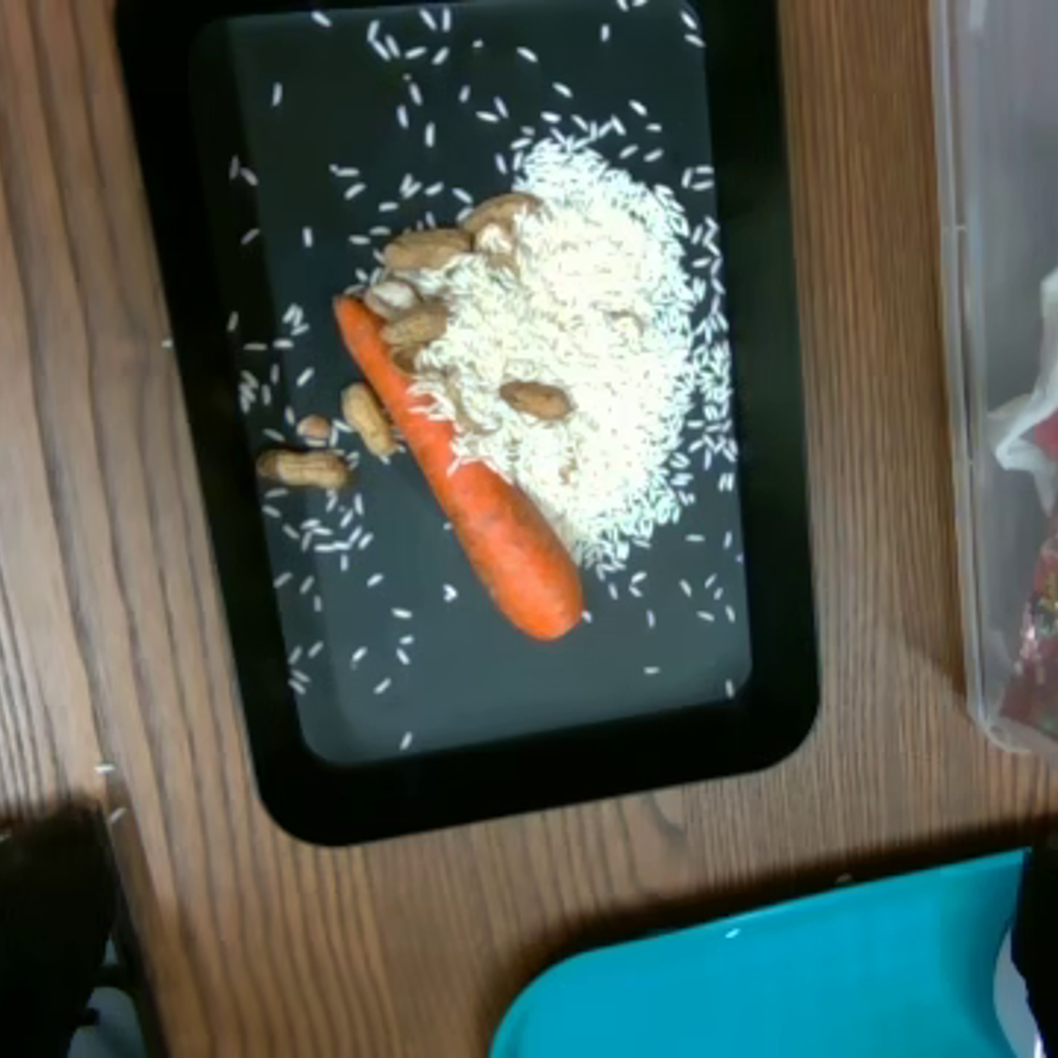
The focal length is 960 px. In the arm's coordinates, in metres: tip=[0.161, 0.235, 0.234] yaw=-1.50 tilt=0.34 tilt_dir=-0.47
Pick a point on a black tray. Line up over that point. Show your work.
Black tray: pixel (671, 695)
Going straight down, the gripper lands at: (438, 518)
Error right in the image ≈ 0.085 m
Error up in the image ≈ -0.068 m
Image right, in the arm's axes = (cos(yaw), sin(yaw)) = (cos(-1.50), sin(-1.50)) = (0.071, -0.997)
Image up, in the arm's axes = (-sin(yaw), cos(yaw)) = (0.997, 0.071)
Move = error right * image right + error up * image up = 0.085 * (0.071, -0.997) + (-0.068) * (0.997, 0.071) = (-0.062, -0.090) m
Goal = tip + move = (0.161, 0.235) + (-0.062, -0.090) = (0.099, 0.145) m
Length of the move = sqrt((-0.062)^2 + (-0.090)^2) = 0.109 m
Lined up before moving (within 0.02 m)? 0.109 >= 0.02, so no
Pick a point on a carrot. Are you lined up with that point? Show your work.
Carrot: pixel (521, 562)
Going straight down, the gripper lands at: (438, 518)
Error right in the image ≈ 0.025 m
Error up in the image ≈ -0.012 m
Image right, in the arm's axes = (cos(yaw), sin(yaw)) = (cos(-1.50), sin(-1.50)) = (0.071, -0.997)
Image up, in the arm's axes = (-sin(yaw), cos(yaw)) = (0.997, 0.071)
Move = error right * image right + error up * image up = 0.025 * (0.071, -0.997) + (-0.012) * (0.997, 0.071) = (-0.010, -0.026) m
Goal = tip + move = (0.161, 0.235) + (-0.010, -0.026) = (0.151, 0.209) m
Length of the move = sqrt((-0.010)^2 + (-0.026)^2) = 0.028 m
Lined up (within 0.02 m)? 0.028 >= 0.02, so no
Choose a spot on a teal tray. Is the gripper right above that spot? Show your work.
Teal tray: pixel (847, 971)
Going straight down, the gripper lands at: (438, 518)
Error right in the image ≈ 0.165 m
Error up in the image ≈ -0.191 m
Image right, in the arm's axes = (cos(yaw), sin(yaw)) = (cos(-1.50), sin(-1.50)) = (0.071, -0.997)
Image up, in the arm's axes = (-sin(yaw), cos(yaw)) = (0.997, 0.071)
Move = error right * image right + error up * image up = 0.165 * (0.071, -0.997) + (-0.191) * (0.997, 0.071) = (-0.179, -0.178) m
Goal = tip + move = (0.161, 0.235) + (-0.179, -0.178) = (-0.018, 0.057) m
Length of the move = sqrt((-0.179)^2 + (-0.178)^2) = 0.252 m
Lined up (within 0.02 m)? 0.252 >= 0.02, so no
